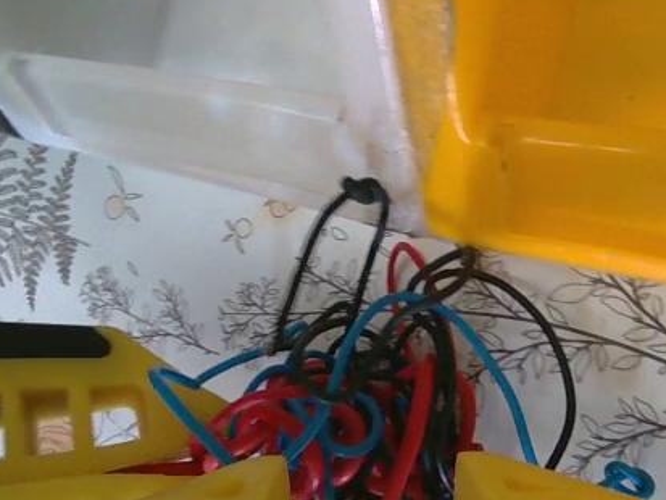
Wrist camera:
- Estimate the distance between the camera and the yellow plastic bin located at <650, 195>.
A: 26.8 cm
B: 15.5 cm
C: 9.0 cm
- C: 9.0 cm
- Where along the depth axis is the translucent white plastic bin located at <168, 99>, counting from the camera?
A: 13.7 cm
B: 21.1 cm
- A: 13.7 cm
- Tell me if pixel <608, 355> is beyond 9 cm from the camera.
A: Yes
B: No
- A: Yes
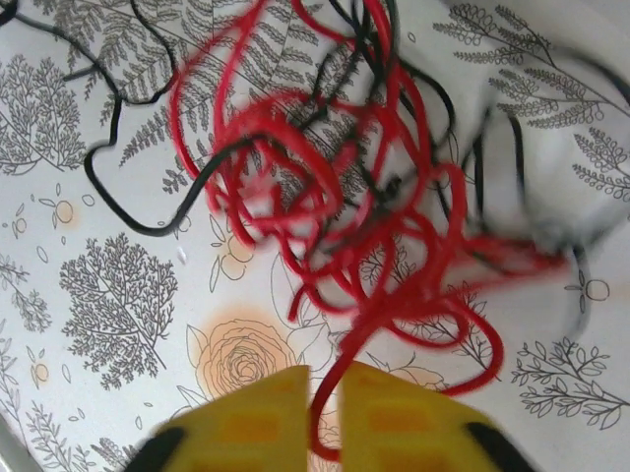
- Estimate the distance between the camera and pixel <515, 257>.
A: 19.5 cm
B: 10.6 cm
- B: 10.6 cm
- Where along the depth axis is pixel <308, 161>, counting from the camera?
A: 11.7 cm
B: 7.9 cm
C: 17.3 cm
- A: 11.7 cm
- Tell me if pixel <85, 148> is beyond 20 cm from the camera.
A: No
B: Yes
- A: No
